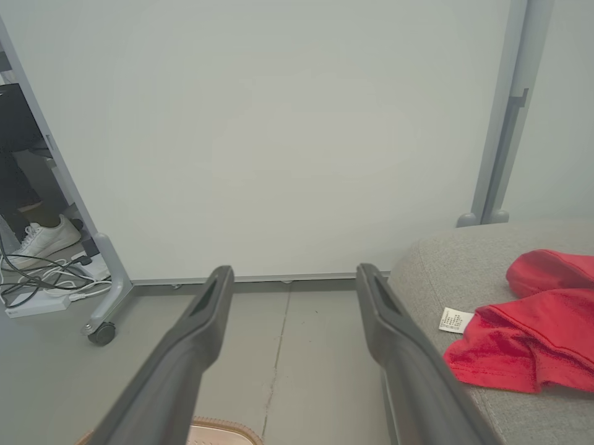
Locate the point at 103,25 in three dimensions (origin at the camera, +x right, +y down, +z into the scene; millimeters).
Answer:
(-376, -383, 600)

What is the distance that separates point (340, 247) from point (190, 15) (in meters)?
0.59

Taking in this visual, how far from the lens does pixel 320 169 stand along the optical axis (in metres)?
0.71

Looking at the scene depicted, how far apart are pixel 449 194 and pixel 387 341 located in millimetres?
735

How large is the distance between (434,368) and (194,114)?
2.317 ft

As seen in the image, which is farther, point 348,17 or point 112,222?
point 112,222

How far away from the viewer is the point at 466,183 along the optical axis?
71.2 centimetres

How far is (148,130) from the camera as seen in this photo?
0.69 meters

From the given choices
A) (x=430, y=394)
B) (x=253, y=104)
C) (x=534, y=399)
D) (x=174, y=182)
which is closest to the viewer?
(x=430, y=394)

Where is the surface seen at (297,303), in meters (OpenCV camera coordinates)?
(0.002, 0.238, 0.869)

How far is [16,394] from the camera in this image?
2.194 ft

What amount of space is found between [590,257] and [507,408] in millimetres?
155

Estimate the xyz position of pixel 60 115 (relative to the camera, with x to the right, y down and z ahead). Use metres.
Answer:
(-0.535, -0.243, 0.686)

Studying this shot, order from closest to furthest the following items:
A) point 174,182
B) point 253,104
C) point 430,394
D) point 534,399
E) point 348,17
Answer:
point 430,394 < point 534,399 < point 348,17 < point 253,104 < point 174,182

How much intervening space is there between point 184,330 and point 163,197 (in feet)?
2.50

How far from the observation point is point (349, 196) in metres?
0.74

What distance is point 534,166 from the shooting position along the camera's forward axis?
26.98 inches

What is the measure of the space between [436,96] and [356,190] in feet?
0.81

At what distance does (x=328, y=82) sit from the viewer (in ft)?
2.07

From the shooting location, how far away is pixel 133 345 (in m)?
0.78

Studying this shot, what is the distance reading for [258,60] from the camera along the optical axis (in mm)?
618

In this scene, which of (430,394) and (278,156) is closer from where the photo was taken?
(430,394)

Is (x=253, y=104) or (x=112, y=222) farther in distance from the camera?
(x=112, y=222)
